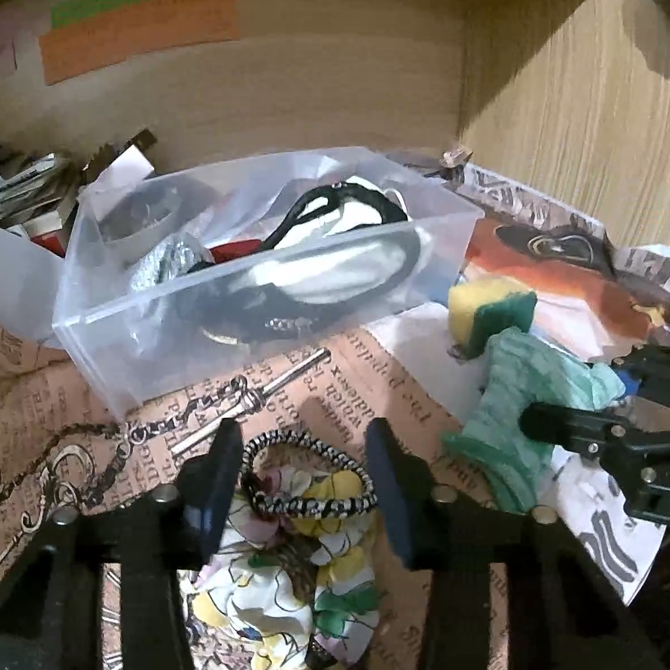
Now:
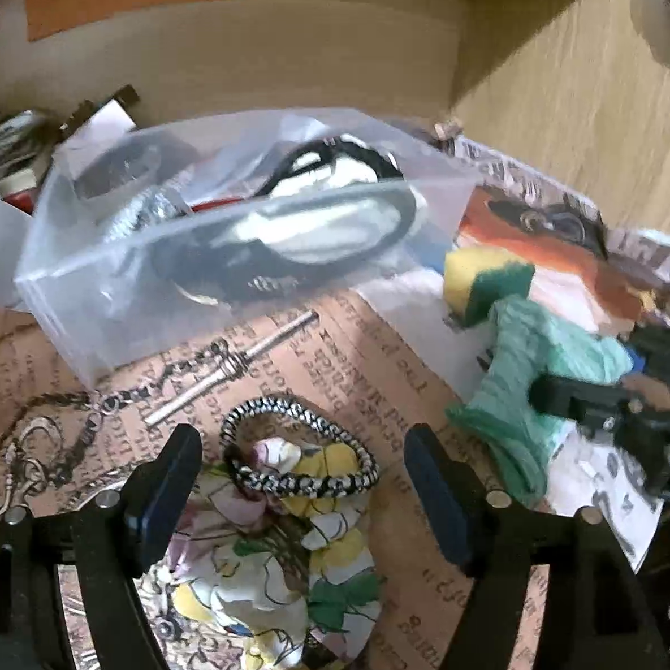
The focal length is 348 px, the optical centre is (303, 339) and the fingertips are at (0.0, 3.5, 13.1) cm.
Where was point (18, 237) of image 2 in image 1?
[47, 276]
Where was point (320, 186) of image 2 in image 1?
[329, 229]
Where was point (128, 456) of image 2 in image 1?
[155, 481]
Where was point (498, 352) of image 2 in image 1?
[491, 384]
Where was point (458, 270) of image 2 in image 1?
[461, 304]
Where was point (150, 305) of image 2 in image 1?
[175, 345]
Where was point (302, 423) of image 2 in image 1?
[313, 452]
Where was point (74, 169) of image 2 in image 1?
[98, 212]
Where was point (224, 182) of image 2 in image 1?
[241, 223]
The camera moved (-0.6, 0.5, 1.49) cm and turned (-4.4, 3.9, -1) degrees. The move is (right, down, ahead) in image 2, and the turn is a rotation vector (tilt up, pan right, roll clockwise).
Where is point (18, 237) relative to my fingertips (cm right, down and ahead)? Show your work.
Same point in image 1: (47, 276)
Lens distortion: too large to triangulate
Depth by eye ≈ 18.4 cm
Right of the camera ≈ -21.1 cm
Down from the camera ≈ -7.6 cm
Offset = (right, down, depth) - fingertips = (-21.1, -7.6, 18.4) - (0.0, 3.5, 13.1) = (-21.1, -11.1, 5.3) cm
Is that point where the fingertips would close? no
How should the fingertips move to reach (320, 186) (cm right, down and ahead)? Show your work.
Same point in image 1: (329, 229)
Lens distortion: too large to triangulate
Depth by eye ≈ 18.3 cm
Right of the camera ≈ 0.9 cm
Down from the camera ≈ -8.6 cm
Offset = (right, down, depth) - fingertips = (0.9, -8.6, 18.3) - (0.0, 3.5, 13.1) = (0.9, -12.1, 5.2) cm
Is that point where the fingertips would close? no
